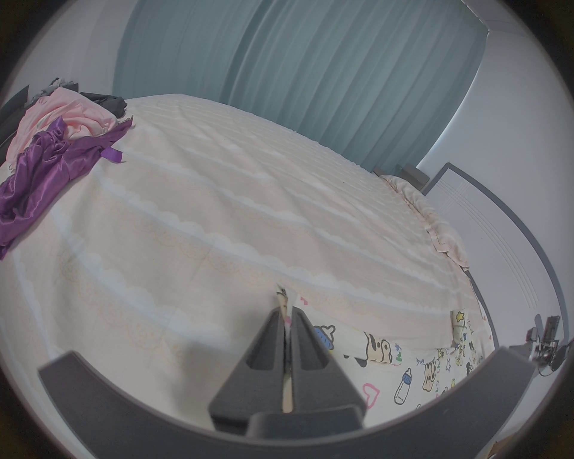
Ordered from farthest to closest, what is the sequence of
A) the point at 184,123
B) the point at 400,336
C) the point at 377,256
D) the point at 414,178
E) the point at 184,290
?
1. the point at 414,178
2. the point at 184,123
3. the point at 377,256
4. the point at 400,336
5. the point at 184,290

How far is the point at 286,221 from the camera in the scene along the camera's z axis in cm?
19.8

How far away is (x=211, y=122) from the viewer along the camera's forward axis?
0.388 meters

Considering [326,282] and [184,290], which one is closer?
[184,290]

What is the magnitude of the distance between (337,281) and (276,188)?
16.4cm

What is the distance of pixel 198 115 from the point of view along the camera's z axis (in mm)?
414

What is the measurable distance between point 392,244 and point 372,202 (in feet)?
0.635

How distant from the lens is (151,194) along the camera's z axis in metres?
0.138

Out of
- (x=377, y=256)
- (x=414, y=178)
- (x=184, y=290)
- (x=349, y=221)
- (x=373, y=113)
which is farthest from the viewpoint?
(x=414, y=178)

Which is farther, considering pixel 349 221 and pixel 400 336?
pixel 349 221

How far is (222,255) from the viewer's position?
0.131 m

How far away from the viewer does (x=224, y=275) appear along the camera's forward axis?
119 millimetres

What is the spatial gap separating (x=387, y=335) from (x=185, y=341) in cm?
19.4

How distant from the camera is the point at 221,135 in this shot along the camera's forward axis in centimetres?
32.7

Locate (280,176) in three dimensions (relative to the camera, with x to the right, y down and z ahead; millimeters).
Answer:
(-9, -101, 288)

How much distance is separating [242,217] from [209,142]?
23.0 cm

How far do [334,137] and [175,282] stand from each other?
1.355m

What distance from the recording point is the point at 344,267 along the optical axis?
0.184 m

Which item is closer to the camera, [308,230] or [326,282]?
[326,282]

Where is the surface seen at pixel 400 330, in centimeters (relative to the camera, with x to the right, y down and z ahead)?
(14.4, 12.7, 14.4)

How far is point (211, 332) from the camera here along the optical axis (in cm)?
8.7

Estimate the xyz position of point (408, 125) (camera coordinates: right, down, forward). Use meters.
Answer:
(1.059, -0.905, 0.953)

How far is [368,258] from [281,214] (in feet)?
0.485
